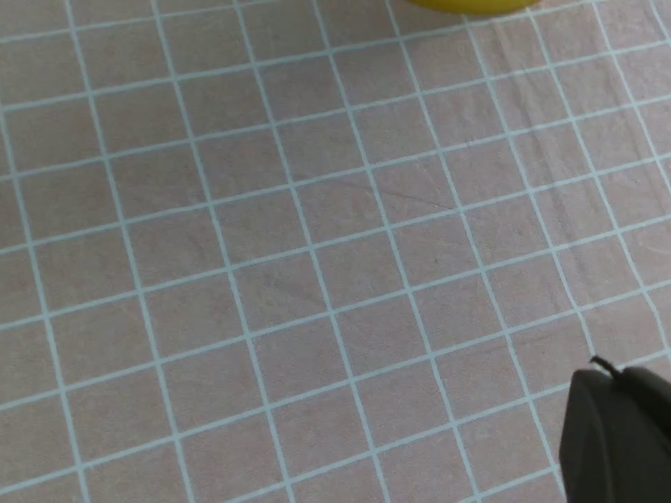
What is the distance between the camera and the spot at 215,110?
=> About 15.1 inches
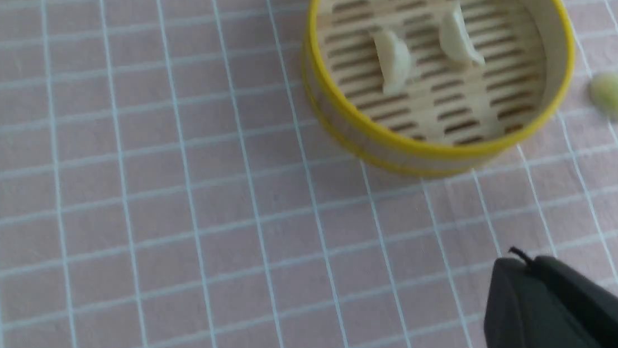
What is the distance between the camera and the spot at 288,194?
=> About 16.9 inches
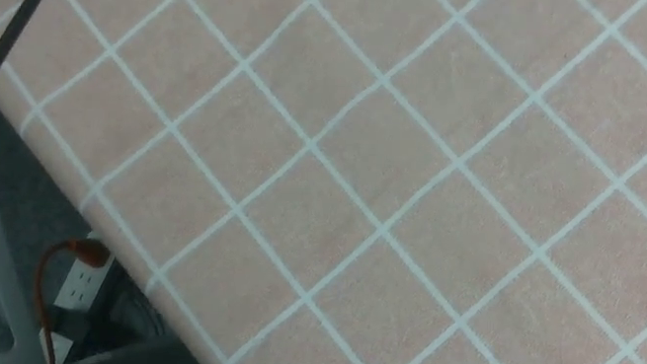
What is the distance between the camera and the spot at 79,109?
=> About 16.1 inches
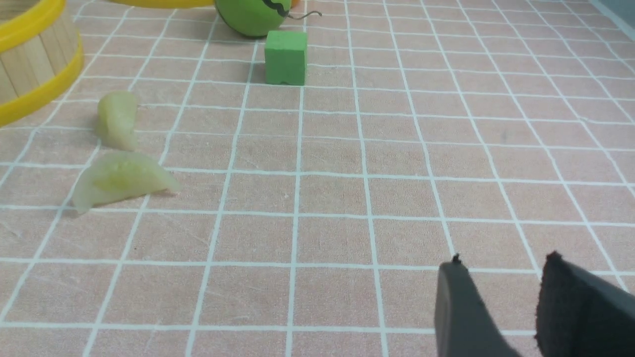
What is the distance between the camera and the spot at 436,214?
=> About 11.8 inches
